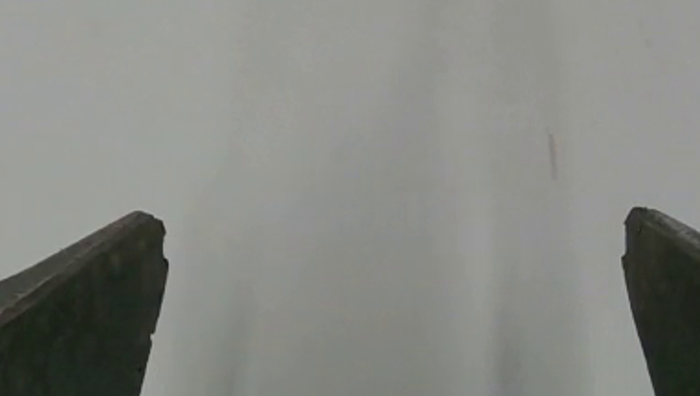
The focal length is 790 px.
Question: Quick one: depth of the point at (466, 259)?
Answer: Around 30.9 cm.

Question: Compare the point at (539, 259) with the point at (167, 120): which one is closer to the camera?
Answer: The point at (539, 259), I think.

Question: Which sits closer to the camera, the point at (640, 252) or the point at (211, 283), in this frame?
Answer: Closer: the point at (640, 252)

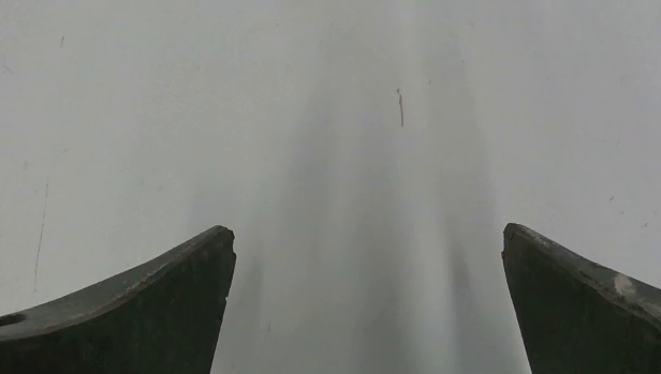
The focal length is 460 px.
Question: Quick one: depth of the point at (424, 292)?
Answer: Around 20.9 cm.

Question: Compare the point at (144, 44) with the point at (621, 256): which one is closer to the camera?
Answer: The point at (621, 256), I think.

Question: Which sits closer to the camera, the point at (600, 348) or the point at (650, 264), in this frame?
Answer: Closer: the point at (600, 348)

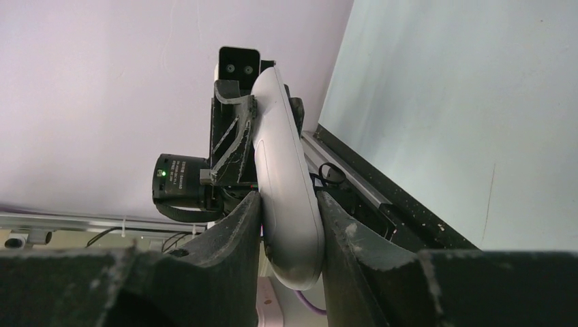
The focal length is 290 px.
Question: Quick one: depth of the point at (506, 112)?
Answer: Around 25.2 cm.

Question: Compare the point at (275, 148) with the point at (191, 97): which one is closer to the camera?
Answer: The point at (275, 148), I think.

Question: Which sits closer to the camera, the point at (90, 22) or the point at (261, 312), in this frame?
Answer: Closer: the point at (90, 22)

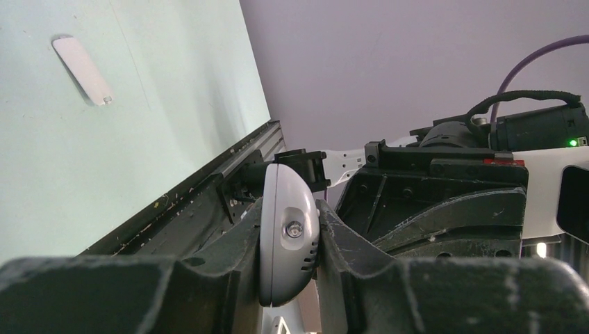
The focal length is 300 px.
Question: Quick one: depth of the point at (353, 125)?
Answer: Around 77.0 cm.

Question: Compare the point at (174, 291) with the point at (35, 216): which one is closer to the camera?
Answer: The point at (174, 291), I think.

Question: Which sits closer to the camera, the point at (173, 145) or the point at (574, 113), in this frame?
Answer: Closer: the point at (574, 113)

